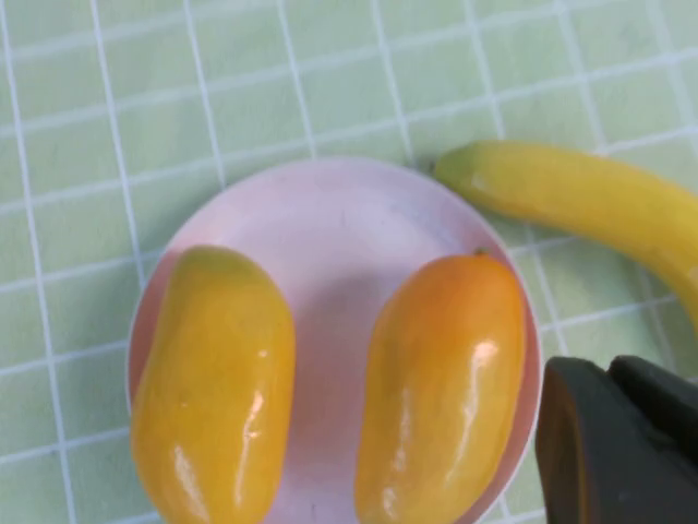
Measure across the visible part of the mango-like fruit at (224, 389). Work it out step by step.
Actual span ≈ 6.0 cm
Opposite edges: (142, 377), (292, 400)
Span in pixels = √((292 − 142)² + (400 − 377)²) = 152 px
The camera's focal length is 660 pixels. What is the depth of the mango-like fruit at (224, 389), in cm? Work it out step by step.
Distance from the camera = focal length × actual span / span in pixels = 660 × 6.0 / 152 = 26.1 cm
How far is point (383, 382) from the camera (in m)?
0.248
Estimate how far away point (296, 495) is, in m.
0.300
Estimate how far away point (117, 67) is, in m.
0.344
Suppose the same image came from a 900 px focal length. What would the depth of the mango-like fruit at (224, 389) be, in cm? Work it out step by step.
Distance from the camera = focal length × actual span / span in pixels = 900 × 6.0 / 152 = 35.5 cm
